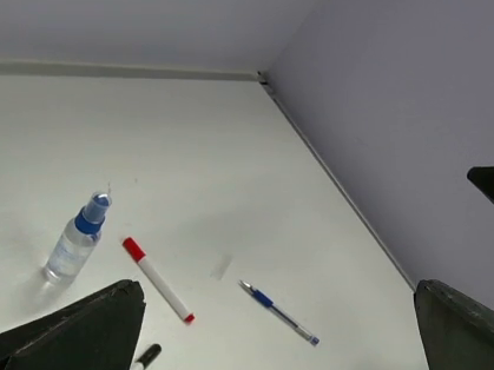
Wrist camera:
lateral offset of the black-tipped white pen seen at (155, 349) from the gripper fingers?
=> 14.0 centimetres left
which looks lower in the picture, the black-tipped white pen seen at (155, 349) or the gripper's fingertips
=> the black-tipped white pen seen at (155, 349)
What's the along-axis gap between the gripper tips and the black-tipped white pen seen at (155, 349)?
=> 12.9 centimetres
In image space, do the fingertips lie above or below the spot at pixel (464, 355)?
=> above
